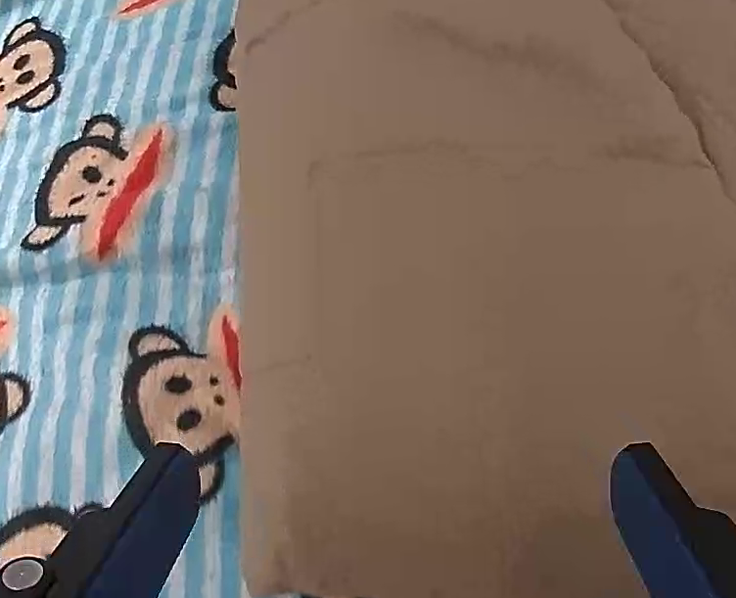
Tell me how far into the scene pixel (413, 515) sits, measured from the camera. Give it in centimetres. Around 14.6 centimetres.
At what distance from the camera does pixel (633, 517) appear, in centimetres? Around 9.8 centimetres.
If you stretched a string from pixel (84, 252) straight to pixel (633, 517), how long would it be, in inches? Around 9.5 inches.
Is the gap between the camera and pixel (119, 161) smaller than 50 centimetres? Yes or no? Yes.
